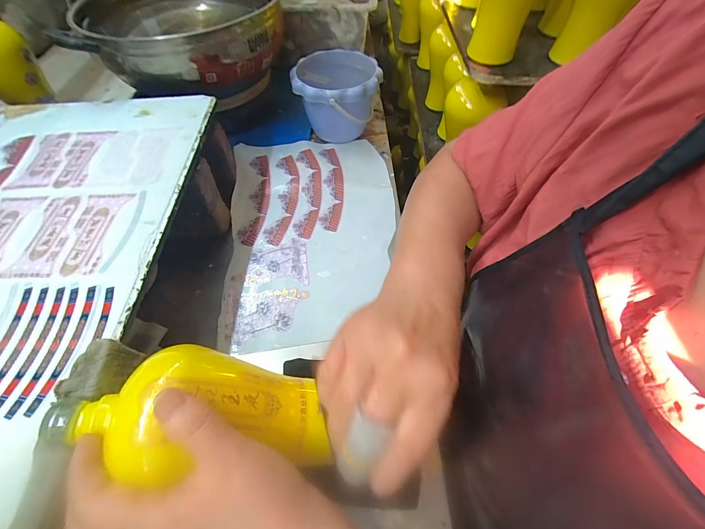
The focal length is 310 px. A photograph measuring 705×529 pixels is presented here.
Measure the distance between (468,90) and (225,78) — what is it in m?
0.41

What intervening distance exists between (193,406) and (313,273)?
0.28 meters

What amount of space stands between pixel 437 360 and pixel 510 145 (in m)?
0.20

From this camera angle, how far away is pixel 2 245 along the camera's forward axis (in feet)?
1.07

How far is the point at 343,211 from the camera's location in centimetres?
51.8

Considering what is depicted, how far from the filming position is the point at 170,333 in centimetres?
39.4

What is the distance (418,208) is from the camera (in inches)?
12.31

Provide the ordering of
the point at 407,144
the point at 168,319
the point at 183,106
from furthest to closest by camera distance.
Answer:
the point at 407,144
the point at 183,106
the point at 168,319

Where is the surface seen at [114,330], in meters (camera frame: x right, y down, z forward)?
(-0.206, 0.057, 0.271)

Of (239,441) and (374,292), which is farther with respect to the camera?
(374,292)

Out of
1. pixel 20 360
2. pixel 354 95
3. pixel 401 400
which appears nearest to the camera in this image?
pixel 401 400

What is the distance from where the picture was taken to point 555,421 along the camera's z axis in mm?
195

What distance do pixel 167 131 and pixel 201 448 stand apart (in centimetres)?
41.2

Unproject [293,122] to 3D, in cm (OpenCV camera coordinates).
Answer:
(-12.8, -30.7, 68.0)

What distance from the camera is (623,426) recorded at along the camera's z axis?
0.15 metres

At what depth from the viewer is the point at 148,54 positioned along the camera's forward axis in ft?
1.47

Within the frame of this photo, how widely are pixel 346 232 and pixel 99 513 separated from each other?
395mm

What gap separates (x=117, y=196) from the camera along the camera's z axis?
35.8cm

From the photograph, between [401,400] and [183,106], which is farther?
[183,106]

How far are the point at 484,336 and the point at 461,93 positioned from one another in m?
0.47

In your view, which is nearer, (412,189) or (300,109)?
(412,189)

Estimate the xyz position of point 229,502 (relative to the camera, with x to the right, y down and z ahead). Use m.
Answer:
(-0.065, 0.127, 0.167)

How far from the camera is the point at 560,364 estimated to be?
0.635 ft
